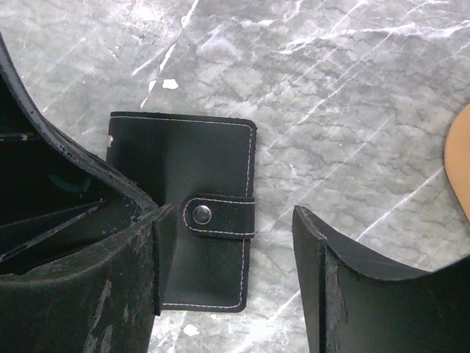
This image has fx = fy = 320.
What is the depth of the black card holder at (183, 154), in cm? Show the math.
Actual size ≈ 10.4 cm
Edges: (176, 309), (183, 115)
Apparent size = √((183 - 176)² + (309 - 115)²) = 194 px
Depth = focal length × actual size / apparent size = 320 × 10.4 / 194 = 17.2 cm
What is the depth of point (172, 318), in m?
0.182
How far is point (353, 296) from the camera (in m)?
0.066
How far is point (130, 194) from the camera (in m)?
0.143
